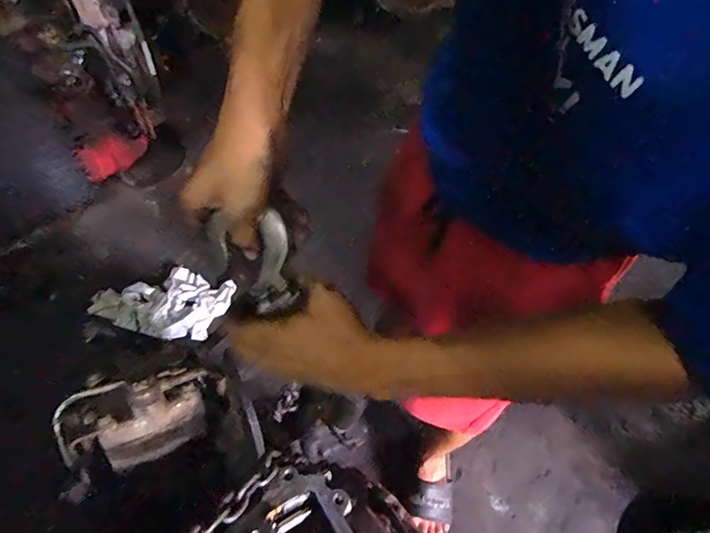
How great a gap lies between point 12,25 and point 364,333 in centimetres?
142.8

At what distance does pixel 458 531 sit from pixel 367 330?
0.987m

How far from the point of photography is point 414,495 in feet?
3.570

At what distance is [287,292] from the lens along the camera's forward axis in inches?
15.53

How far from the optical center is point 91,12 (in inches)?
51.52

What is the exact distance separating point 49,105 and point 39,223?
387 mm

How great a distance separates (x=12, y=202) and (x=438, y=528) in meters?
1.544

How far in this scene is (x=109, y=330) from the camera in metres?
1.351

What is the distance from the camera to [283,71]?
341 millimetres

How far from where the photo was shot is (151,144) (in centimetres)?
170.8

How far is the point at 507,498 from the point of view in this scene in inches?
46.25

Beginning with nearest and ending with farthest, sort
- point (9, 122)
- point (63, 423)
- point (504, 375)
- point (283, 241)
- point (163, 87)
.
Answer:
point (504, 375)
point (283, 241)
point (63, 423)
point (9, 122)
point (163, 87)

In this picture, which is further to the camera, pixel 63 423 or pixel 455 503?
pixel 455 503

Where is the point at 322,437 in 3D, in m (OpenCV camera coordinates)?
(-0.047, 0.242, 0.635)

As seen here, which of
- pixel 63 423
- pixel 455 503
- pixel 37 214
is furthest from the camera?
pixel 37 214

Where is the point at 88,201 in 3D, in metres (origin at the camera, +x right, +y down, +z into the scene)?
(-0.932, -0.228, 1.575)

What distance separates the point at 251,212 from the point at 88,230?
143.8cm

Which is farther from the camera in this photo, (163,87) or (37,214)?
(163,87)

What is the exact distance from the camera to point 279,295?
390 mm

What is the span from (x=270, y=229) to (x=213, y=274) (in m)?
1.180

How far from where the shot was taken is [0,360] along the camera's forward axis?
122.6 centimetres

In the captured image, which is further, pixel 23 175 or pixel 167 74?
pixel 167 74

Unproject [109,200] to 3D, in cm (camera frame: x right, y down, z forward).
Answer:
(-87.9, -23.5, 161.2)
